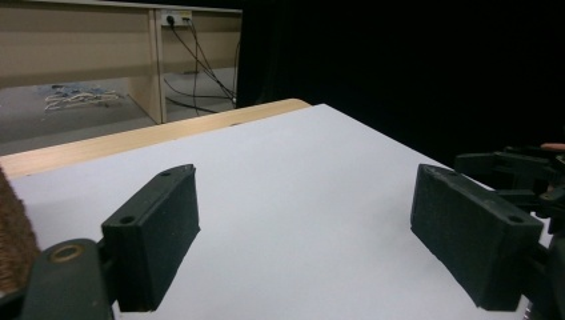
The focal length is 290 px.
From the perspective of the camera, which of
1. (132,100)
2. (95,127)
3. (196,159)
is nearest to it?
(196,159)

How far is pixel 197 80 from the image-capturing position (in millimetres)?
2357

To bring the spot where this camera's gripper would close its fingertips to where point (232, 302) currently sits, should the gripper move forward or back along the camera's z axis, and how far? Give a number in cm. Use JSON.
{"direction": "forward", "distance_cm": 15.8}

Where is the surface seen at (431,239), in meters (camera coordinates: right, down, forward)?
(0.047, 0.025, 0.090)

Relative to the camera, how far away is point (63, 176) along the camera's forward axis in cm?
36.8

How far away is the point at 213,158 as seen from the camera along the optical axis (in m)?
0.464

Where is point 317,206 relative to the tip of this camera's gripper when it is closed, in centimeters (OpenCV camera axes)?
(4.1, 5.9, 29.7)

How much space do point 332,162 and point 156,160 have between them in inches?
11.47

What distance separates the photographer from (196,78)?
7.776 feet

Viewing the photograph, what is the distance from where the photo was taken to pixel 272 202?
0.399 meters

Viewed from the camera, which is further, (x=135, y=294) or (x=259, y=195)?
(x=259, y=195)

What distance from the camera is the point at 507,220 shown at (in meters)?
0.065

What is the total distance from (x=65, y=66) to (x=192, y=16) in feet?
2.146

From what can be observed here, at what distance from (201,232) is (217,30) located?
5.262 ft

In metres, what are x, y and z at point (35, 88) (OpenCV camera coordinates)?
(-1.628, -0.468, 1.894)

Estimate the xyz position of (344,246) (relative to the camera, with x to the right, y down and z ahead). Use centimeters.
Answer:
(7.8, 10.6, 35.3)

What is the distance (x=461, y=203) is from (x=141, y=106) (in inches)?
83.14

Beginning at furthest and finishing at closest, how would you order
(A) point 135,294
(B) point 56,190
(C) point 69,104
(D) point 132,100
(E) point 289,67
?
(D) point 132,100 → (C) point 69,104 → (E) point 289,67 → (B) point 56,190 → (A) point 135,294

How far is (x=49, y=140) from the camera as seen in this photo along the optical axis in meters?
1.488

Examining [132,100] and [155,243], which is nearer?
[155,243]

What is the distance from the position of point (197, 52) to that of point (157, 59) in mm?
236

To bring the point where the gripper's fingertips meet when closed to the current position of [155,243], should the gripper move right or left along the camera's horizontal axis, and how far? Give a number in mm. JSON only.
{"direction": "left", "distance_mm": 42}

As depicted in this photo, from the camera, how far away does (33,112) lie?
1683 millimetres

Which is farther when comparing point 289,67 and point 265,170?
point 289,67

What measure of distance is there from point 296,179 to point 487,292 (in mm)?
385

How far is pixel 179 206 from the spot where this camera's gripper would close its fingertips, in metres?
0.050

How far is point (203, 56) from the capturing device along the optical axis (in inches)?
67.11
